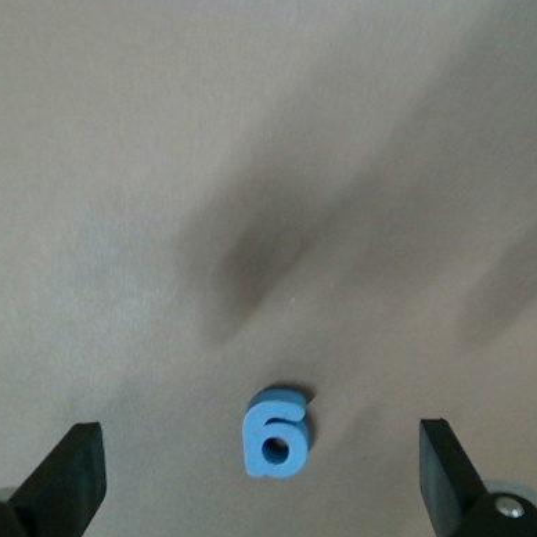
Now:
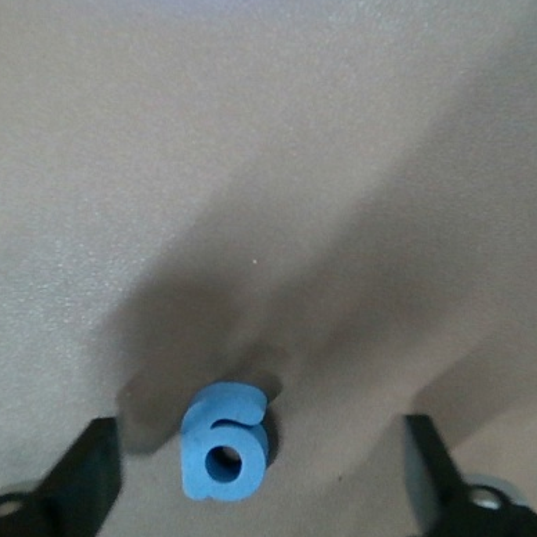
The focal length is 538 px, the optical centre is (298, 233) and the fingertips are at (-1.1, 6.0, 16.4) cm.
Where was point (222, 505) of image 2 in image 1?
[275, 481]
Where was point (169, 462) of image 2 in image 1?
[234, 450]
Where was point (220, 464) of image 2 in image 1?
[273, 450]
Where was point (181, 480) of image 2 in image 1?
[244, 463]
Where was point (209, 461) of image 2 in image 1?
[265, 449]
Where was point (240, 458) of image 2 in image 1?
[288, 446]
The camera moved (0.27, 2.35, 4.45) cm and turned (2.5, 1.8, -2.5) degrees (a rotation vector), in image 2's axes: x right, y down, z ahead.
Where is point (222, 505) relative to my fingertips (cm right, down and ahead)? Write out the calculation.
In image 1: (275, 481)
Lens distortion: small
Without the rotation = (275, 481) rotated by (-2.5, -1.8, 2.5) degrees = (246, 509)
Parallax in x = 246 - 222 = 24 px
Pixels from centre = 246 - 298 = -52 px
Depth = (focal length × move right - pixels from centre × move ahead) / parallax = (538 × 0.27 - (-52) × 4.45) / 24 = (145.26 - (-231.4)) / 24 = 376.66 / 24 = 15.7 cm
Right of the camera = (x - centre x) × depth / focal length = (222 - 298) × 15.7 / 538 = -2.2 cm
Down from the camera = (y - centre y) × depth / focal length = (505 - 233) × 15.7 / 538 = 7.9 cm
Offset = (right, down, depth) - fingertips = (-2.2, 7.9, 15.7) - (-1.1, 6.0, 16.4) = (-1.1, 1.9, -0.7) cm
If I closed now, would that point be between the fingertips? no
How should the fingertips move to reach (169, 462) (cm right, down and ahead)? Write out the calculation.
In image 1: (234, 450)
Lens distortion: small
Without the rotation = (234, 450) rotated by (-2.5, -1.8, 2.5) degrees = (205, 475)
Parallax in x = 205 - 169 = 36 px
Pixels from centre = 205 - 298 = -93 px
Depth = (focal length × move right - pixels from centre × move ahead) / parallax = (538 × 0.27 - (-93) × 4.45) / 36 = (145.26 - (-413.85)) / 36 = 559.11 / 36 = 15.5 cm
Right of the camera = (x - centre x) × depth / focal length = (169 - 298) × 15.5 / 538 = -3.7 cm
Down from the camera = (y - centre y) × depth / focal length = (462 - 233) × 15.5 / 538 = 6.6 cm
Offset = (right, down, depth) - fingertips = (-3.7, 6.6, 15.5) - (-1.1, 6.0, 16.4) = (-2.6, 0.6, -0.9) cm
If I closed now, would that point be between the fingertips? maybe
